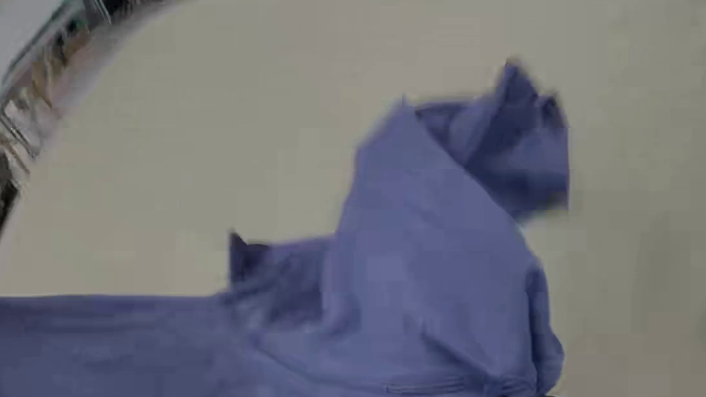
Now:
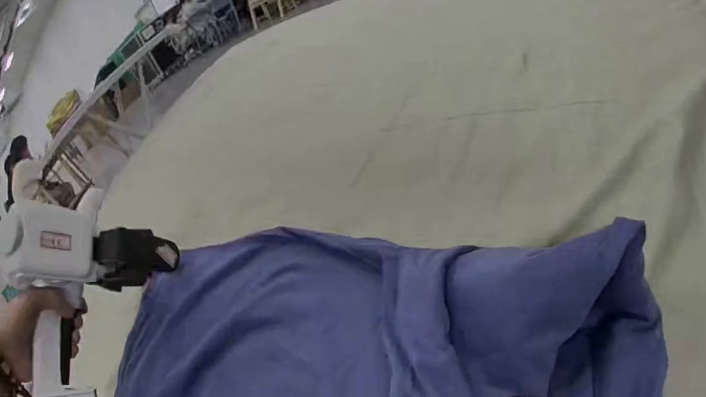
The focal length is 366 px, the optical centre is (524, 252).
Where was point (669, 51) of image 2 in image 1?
[680, 179]
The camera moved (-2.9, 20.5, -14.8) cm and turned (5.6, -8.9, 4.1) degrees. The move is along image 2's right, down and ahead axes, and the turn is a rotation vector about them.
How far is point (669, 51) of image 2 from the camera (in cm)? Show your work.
Match in image 1: (680, 179)
Lens distortion: too large to triangulate
Depth by eye ≈ 38.0 cm
